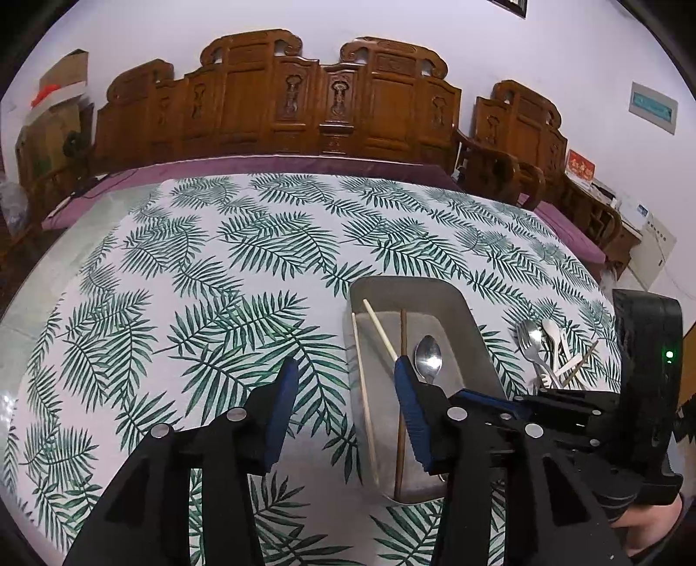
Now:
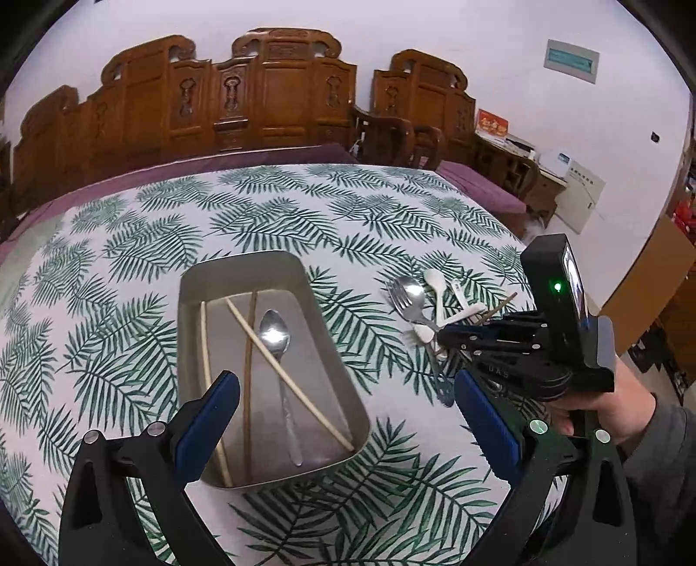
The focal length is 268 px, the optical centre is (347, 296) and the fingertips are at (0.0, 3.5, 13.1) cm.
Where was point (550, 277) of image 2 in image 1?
[665, 343]
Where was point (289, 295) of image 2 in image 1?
[434, 321]
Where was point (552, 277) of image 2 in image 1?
[667, 342]
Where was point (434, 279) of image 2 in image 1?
[552, 330]
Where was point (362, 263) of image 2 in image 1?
[491, 300]
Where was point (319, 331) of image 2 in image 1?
[473, 363]
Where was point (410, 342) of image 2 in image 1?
[530, 381]
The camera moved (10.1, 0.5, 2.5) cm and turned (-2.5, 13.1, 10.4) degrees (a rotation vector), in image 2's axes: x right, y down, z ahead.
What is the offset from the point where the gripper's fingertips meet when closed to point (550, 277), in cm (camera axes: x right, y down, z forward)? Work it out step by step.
Match in image 1: (665, 343)
Lens distortion: too large to triangulate
Estimated depth ≈ 13.5 cm
Right of the camera ≈ 13.0 cm
Down from the camera ≈ -1.2 cm
From the fingertips = (right, down, depth) − fingertips = (13.0, -1.2, 13.5) − (0.0, 3.5, 13.1) = (13.0, -4.7, 0.4) cm
Between the fingers? no
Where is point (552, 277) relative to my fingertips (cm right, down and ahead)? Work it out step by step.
Match in image 1: (667, 342)
Lens distortion: too large to triangulate
Estimated depth ≈ 13.3 cm
Right of the camera ≈ 13.0 cm
Down from the camera ≈ -1.2 cm
From the fingertips = (right, down, depth) − fingertips = (13.0, -1.2, 13.3) − (0.0, 3.5, 13.1) = (13.0, -4.7, 0.2) cm
Between the fingers? no
